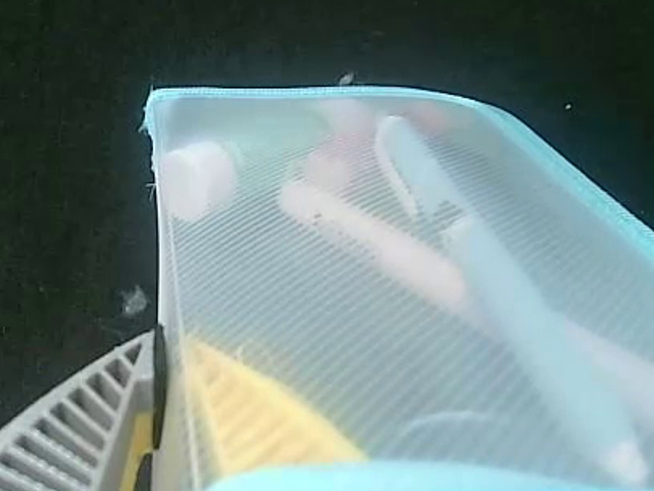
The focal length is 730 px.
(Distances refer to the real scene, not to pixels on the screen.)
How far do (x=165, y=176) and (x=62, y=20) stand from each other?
0.068m

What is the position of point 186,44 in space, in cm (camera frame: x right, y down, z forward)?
(-4.8, -6.9, 25.0)

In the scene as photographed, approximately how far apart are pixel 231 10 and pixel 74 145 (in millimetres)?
71

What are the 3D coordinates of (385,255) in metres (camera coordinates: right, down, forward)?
(0.017, 0.003, 0.218)

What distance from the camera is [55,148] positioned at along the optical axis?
24.1 cm

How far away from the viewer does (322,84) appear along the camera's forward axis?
255 millimetres

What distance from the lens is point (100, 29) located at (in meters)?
0.246

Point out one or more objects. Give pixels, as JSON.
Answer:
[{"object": "pouch", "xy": [384, 325]}]

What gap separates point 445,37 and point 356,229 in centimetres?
8.4

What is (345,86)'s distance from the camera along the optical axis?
25.6cm

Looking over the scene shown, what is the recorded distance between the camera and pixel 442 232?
0.224 m

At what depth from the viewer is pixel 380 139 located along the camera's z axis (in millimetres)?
243

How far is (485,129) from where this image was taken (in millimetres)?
255

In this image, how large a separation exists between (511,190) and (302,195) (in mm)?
65

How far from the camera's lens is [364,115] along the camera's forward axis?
9.78 inches
